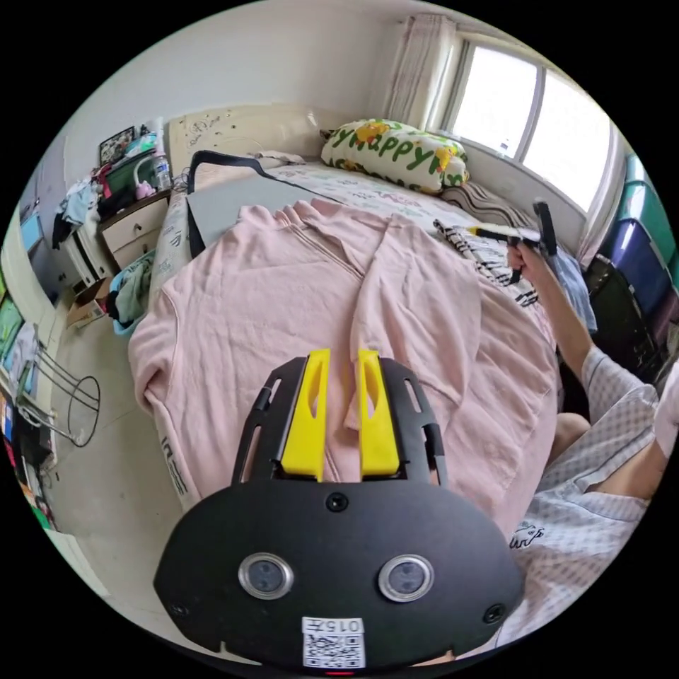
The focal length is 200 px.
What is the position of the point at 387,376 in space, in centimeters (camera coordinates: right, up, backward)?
(2.3, -1.5, -9.9)

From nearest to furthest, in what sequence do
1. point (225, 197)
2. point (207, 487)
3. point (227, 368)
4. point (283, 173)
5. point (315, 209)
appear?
point (207, 487) → point (227, 368) → point (315, 209) → point (225, 197) → point (283, 173)

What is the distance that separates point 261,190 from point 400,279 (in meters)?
0.746

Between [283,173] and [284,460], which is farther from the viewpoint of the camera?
[283,173]

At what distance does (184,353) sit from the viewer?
0.196m

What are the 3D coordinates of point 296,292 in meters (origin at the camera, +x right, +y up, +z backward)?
(-0.066, 0.075, -0.266)

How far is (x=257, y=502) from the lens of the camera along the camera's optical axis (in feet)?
0.142

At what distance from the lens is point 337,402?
0.610 feet

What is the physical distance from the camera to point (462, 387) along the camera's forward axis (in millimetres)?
214

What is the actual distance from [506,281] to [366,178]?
107.7cm

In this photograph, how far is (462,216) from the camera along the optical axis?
0.831m

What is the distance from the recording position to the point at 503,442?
0.579 ft

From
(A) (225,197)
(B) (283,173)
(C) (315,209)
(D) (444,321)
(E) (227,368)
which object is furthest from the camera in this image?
(B) (283,173)

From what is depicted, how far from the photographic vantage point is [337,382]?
0.199 m

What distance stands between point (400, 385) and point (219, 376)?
186 mm

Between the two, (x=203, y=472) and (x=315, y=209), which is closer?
(x=203, y=472)

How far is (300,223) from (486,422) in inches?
19.25

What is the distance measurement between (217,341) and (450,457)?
0.951 ft

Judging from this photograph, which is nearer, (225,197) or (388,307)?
(388,307)

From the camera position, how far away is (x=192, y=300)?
0.797 ft

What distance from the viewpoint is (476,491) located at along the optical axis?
5.75 inches

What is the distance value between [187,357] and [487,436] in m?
0.366

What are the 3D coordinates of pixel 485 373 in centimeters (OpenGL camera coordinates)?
(19.7, -3.7, -23.2)
